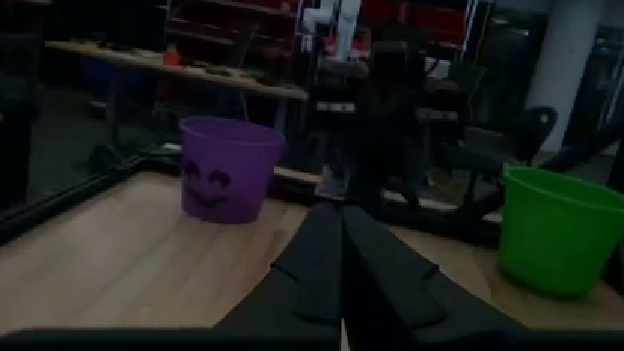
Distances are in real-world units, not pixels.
**Question:** Please estimate how far pixel [293, 283] lies from pixel [559, 166]. Tell me briefly.
**Answer:** About 746 mm apart.

**Question:** distance from pixel [47, 11] to pixel [511, 100]? Tell me briefly.
**Answer:** 4292 mm

**Question:** Is it the case that pixel [58, 320] lies farther from the camera than pixel [584, 169]?
**Answer:** No.

